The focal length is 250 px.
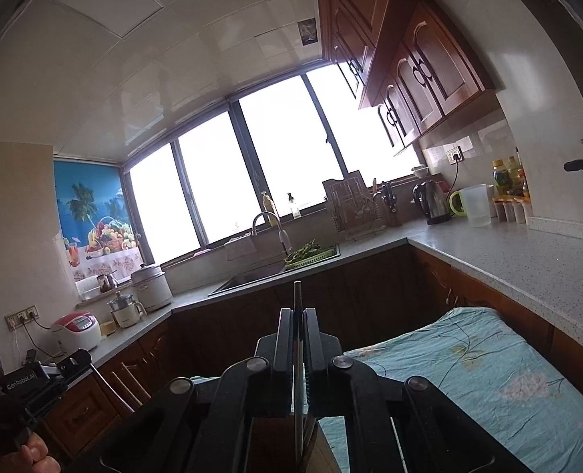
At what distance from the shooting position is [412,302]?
3.738 ft

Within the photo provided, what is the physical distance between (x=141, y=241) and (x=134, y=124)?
3.741 feet

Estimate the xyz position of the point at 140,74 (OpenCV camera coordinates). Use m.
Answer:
(-0.970, -1.068, 1.113)

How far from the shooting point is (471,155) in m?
1.055

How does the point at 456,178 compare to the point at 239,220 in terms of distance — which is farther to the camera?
the point at 239,220

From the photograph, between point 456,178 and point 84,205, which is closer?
point 456,178

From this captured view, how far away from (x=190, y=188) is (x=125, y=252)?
86.8 centimetres

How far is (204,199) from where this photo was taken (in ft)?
6.821

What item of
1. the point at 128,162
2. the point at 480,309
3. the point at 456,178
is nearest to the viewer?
the point at 480,309

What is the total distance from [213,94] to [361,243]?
171.7cm

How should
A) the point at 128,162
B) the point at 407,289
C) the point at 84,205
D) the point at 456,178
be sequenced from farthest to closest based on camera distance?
1. the point at 128,162
2. the point at 84,205
3. the point at 456,178
4. the point at 407,289

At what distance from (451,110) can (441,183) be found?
804 millimetres

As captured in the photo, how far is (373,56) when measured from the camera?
91.5 cm

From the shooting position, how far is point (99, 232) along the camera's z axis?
1648mm

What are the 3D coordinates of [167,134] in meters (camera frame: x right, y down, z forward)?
(-1.200, -1.001, 2.031)

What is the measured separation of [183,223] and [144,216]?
1.636 feet

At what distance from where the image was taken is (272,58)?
1557 millimetres

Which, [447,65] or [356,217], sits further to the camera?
[356,217]

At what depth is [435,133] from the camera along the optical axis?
1.114m

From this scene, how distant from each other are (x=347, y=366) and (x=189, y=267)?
2114mm

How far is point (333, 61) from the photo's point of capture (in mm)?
1624

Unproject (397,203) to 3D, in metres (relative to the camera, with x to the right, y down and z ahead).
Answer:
(0.698, -0.224, 1.519)

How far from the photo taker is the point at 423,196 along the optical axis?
116.8 cm
